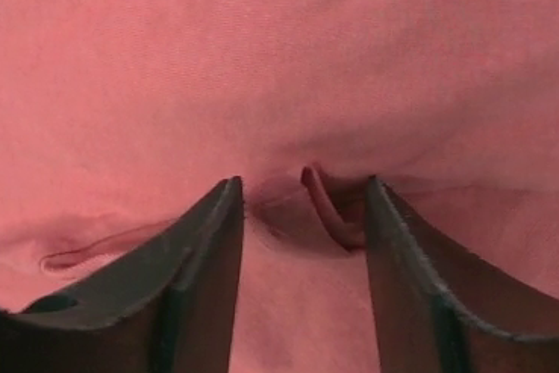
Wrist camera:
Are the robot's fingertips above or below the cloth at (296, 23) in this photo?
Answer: below
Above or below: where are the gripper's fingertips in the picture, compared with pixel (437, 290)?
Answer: above
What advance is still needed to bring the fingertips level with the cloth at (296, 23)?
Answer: ~2.9 centimeters
